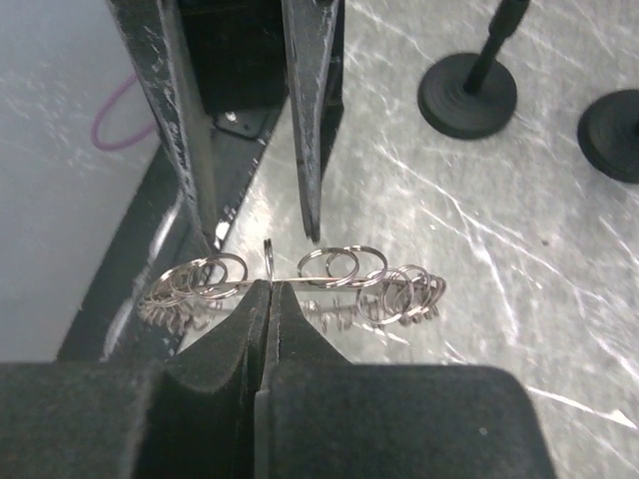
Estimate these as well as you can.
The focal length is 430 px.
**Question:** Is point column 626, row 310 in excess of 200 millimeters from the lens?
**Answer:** yes

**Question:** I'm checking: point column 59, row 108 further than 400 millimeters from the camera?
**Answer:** yes

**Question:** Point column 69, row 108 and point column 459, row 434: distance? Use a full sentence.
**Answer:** Point column 69, row 108 and point column 459, row 434 sit about 608 millimeters from each other.

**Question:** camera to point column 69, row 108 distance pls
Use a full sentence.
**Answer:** Point column 69, row 108 has a depth from the camera of 515 millimeters.

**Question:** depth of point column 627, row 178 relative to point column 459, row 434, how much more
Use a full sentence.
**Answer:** Along the optical axis, point column 627, row 178 is offset behind point column 459, row 434 by 449 millimeters.

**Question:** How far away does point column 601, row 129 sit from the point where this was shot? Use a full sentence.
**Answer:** Point column 601, row 129 sits 487 millimeters from the camera.

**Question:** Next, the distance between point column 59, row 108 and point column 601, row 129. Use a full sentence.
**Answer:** A straight line from point column 59, row 108 to point column 601, row 129 would be 632 millimeters long.

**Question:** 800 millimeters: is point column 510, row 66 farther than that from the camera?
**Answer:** no

